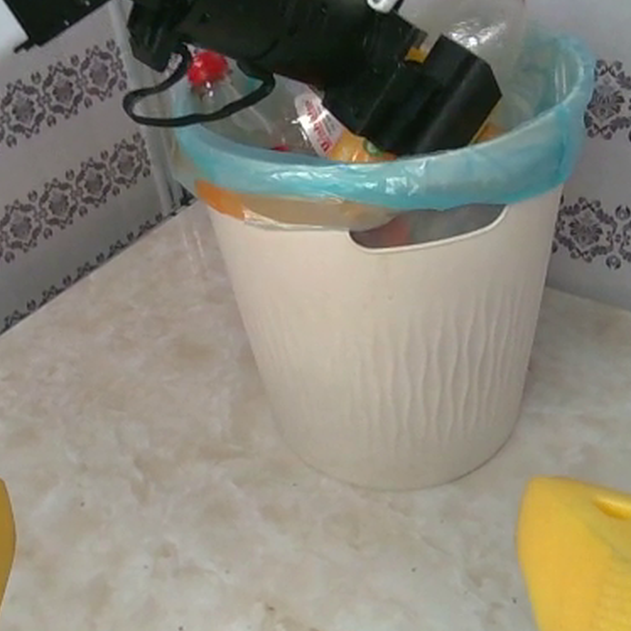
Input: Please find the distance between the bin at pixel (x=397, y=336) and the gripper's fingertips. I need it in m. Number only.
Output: 0.34
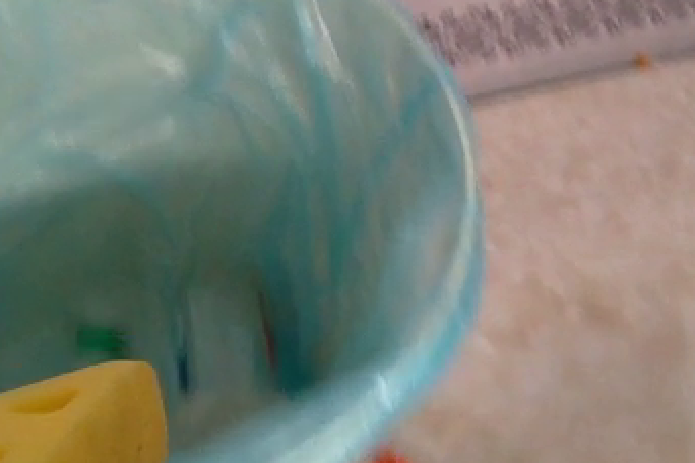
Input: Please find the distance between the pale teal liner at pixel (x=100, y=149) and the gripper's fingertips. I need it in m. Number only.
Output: 0.39
